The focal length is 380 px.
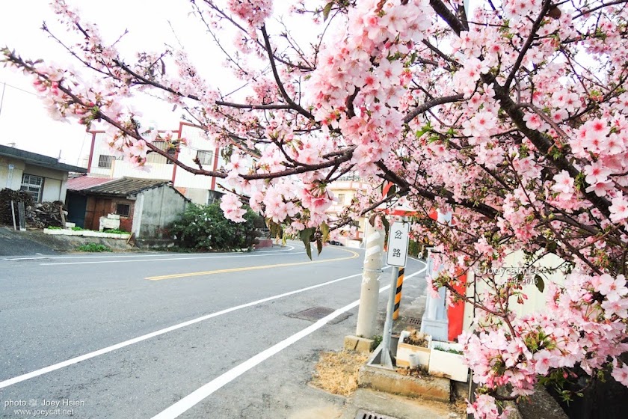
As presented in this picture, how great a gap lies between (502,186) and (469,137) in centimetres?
60

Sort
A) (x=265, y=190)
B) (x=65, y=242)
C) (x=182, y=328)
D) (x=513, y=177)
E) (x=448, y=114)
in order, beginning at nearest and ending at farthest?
(x=265, y=190) → (x=513, y=177) → (x=448, y=114) → (x=182, y=328) → (x=65, y=242)

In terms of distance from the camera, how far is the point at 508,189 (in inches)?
94.6

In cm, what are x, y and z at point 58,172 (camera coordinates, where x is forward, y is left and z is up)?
(1923, 1289, 187)

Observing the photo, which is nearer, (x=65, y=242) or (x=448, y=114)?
(x=448, y=114)

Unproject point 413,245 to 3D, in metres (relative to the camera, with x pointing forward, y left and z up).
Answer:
(4.25, -1.11, -0.40)

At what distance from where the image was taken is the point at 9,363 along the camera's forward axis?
13.7ft

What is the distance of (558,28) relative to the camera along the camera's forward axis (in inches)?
94.3

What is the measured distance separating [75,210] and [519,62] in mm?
24810

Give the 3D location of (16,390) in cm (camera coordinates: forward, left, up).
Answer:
(361, 281, -172)

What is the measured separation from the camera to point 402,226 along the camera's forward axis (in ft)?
14.7

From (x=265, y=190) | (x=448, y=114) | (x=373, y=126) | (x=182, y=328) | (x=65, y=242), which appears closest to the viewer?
(x=373, y=126)

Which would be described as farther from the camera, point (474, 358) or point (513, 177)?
point (513, 177)

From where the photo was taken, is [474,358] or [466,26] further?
[466,26]

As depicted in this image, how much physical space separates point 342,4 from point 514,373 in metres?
1.85

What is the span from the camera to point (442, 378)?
4.17 meters

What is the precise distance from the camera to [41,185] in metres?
18.5

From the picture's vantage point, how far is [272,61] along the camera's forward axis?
6.84 ft

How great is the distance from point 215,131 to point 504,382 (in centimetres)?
342

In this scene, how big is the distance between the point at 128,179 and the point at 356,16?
25.1 meters

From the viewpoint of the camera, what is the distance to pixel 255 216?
25094mm

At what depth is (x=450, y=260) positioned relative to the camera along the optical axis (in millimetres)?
3205

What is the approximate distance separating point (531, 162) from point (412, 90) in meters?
1.42
